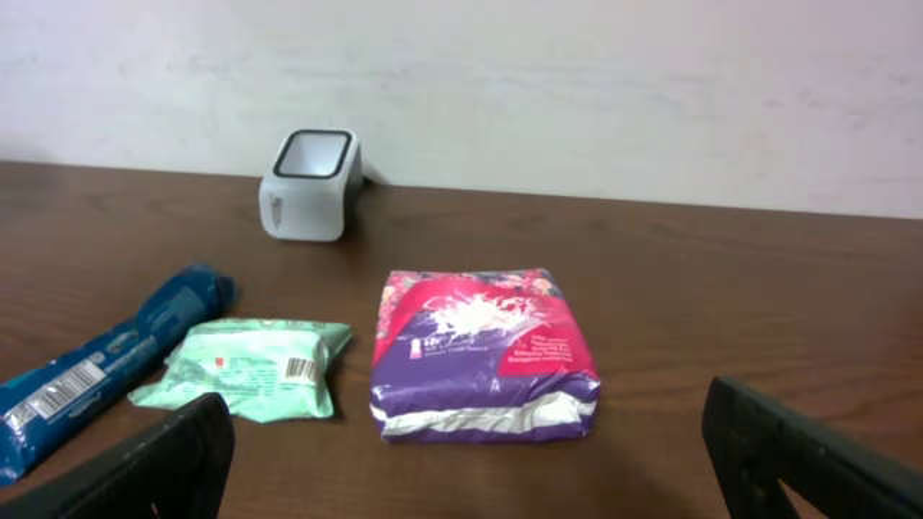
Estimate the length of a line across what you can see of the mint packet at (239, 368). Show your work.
Real size ≈ 6.5 cm
Endpoints: (236, 414), (243, 319)
Size in pixels = √((243 - 236)² + (414 - 319)²) = 95 px
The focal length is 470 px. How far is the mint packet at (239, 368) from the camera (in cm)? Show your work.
Depth = focal length × real size / size in pixels = 470 × 6.5 / 95 = 32.2 cm
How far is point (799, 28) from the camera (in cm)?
50.0
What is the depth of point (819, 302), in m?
0.425
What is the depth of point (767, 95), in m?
0.536
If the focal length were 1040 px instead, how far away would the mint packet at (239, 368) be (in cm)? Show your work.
Depth = focal length × real size / size in pixels = 1040 × 6.5 / 95 = 71.2 cm
